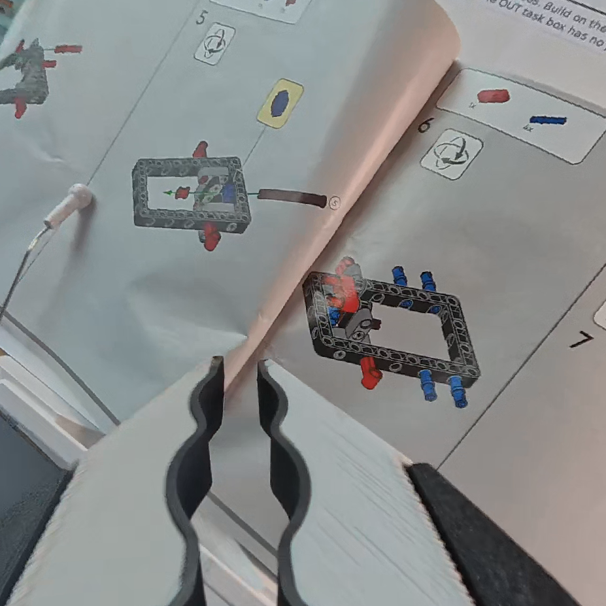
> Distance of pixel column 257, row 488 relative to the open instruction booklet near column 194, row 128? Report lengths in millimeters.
roughly 149 millimeters
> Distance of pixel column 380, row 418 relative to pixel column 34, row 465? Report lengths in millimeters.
roughly 324 millimeters
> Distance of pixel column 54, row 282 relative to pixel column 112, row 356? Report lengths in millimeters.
roughly 51 millimeters
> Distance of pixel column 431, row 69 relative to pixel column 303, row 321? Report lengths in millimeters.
roughly 97 millimeters
